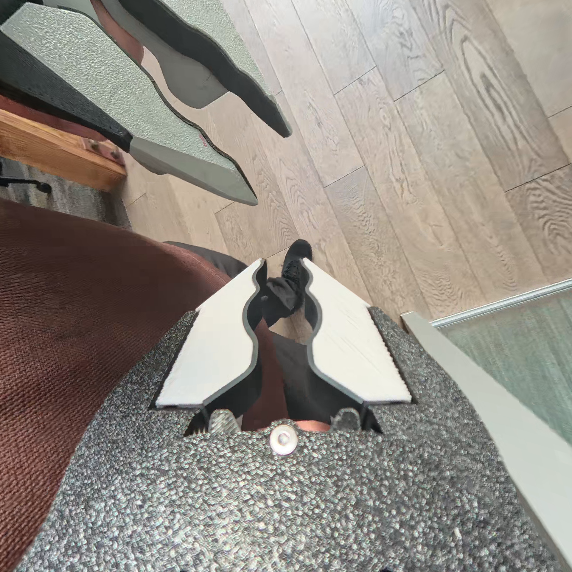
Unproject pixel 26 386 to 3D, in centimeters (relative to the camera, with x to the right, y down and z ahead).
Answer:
(-11.2, 4.3, 10.3)

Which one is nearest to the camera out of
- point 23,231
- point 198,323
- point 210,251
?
point 198,323

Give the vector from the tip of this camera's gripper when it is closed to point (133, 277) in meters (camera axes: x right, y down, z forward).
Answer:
(-0.111, 0.008, 0.023)

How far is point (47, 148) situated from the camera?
1.010 meters

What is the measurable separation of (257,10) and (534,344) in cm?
164.4

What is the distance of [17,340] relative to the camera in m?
0.109

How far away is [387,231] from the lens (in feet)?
2.900

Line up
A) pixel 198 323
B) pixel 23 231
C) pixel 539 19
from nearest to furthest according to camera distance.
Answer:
1. pixel 198 323
2. pixel 23 231
3. pixel 539 19

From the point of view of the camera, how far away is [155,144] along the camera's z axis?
0.101 meters

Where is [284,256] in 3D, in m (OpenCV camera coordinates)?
(-0.007, -0.128, 1.024)

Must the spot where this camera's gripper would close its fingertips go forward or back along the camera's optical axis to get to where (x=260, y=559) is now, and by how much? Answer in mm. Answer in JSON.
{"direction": "back", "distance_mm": 116}

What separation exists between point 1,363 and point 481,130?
1.142 metres

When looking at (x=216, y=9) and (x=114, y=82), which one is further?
(x=216, y=9)

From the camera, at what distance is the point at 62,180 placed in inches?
59.58

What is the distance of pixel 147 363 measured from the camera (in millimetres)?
73

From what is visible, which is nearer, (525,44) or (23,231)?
(23,231)

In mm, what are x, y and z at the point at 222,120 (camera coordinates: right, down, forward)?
(-292, -755, 1095)

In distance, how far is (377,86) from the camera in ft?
2.864

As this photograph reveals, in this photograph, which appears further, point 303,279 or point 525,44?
point 525,44

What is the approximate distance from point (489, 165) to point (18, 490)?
1.118m

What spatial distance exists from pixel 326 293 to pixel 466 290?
91.9 cm

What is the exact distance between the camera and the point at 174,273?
20.9 centimetres

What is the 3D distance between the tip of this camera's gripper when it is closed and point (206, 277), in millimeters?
116

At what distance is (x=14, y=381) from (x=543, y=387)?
1.170 meters

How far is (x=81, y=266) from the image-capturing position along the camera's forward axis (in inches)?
6.02

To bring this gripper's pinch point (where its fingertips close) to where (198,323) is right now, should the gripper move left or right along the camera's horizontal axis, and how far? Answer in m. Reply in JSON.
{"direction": "left", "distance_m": 0.032}

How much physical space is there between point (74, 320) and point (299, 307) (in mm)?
892
